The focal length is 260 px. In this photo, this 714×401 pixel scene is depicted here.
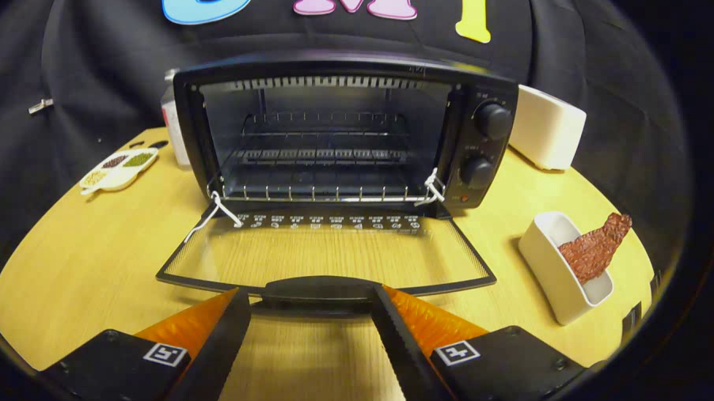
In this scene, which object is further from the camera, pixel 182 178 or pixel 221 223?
pixel 182 178

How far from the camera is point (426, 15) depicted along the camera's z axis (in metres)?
0.558

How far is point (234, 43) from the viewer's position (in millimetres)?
507

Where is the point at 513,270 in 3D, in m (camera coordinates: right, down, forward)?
(0.176, 0.089, 0.238)

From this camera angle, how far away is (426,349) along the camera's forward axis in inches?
3.25

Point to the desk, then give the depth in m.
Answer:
(97, 256), 0.181 m

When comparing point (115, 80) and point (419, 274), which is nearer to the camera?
point (419, 274)

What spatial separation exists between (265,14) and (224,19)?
0.113 metres

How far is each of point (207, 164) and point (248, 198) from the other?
61 millimetres

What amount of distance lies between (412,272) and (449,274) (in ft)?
0.124

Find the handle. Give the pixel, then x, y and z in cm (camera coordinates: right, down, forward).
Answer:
(319,291), at (-2.2, 6.6, 15.4)

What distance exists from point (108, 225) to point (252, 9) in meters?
0.668

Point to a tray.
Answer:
(549, 263)

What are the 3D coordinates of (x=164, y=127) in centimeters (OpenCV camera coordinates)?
(-51.0, -22.4, 53.0)

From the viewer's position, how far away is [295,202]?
27.3 cm

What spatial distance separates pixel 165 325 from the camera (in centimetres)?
7.9

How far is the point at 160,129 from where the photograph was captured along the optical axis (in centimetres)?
51.8

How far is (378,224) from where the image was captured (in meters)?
0.281

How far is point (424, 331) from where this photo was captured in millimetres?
98

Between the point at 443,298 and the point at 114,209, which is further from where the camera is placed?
the point at 114,209
